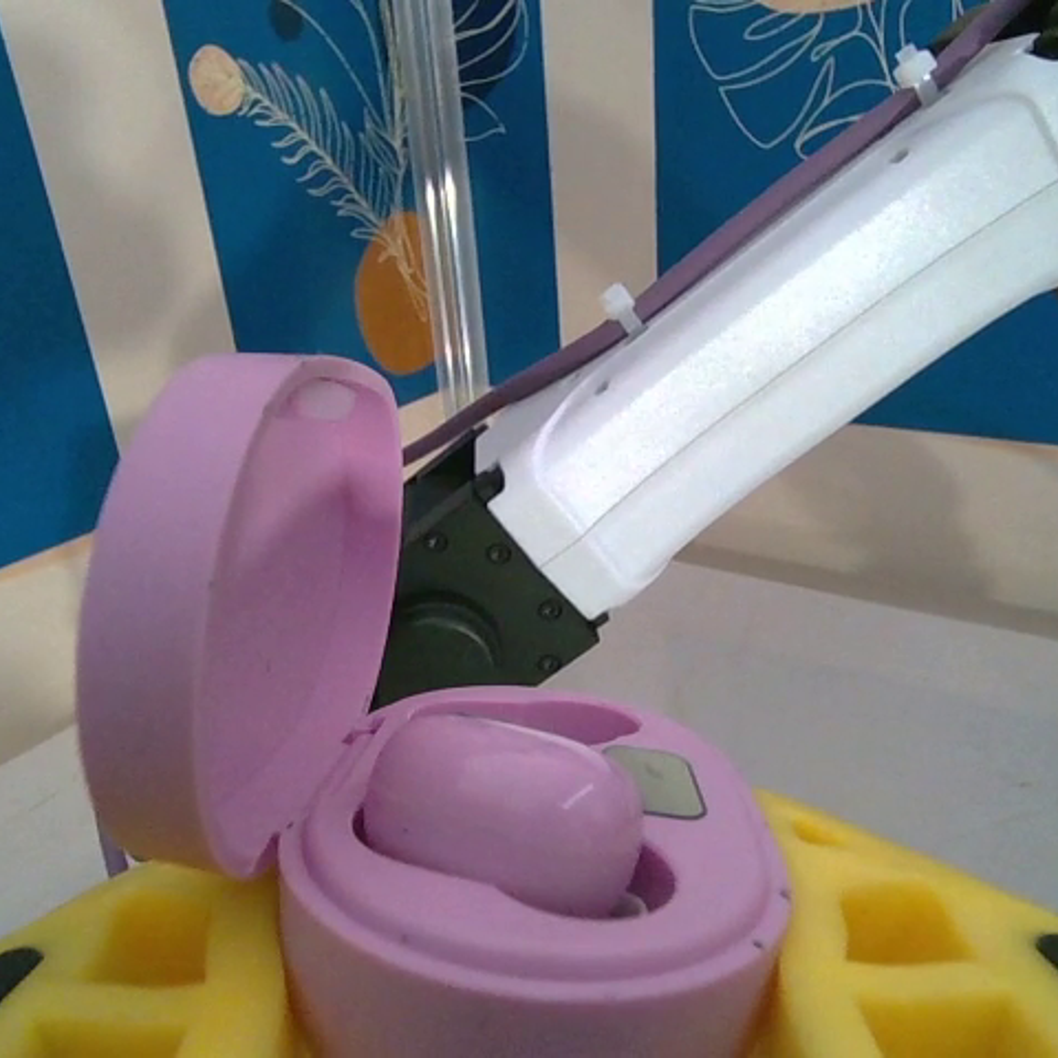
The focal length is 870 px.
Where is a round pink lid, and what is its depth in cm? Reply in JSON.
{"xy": [230, 684], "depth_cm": 6.5}
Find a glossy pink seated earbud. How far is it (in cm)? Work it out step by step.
Pixel: (519, 810)
Edge pixels: (374, 764), (640, 852)
Size in the image = √((640 - 374)² + (852 - 764)²) = 280 px
True size ≈ 2.0 cm
Depth = focal length · true size / size in the image = 870 · 2.0 / 280 = 6.2 cm
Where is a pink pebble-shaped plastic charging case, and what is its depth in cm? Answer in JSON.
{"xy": [241, 578], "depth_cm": 6.9}
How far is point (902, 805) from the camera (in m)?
0.50
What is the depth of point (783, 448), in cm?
23.0
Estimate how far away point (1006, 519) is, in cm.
70.1
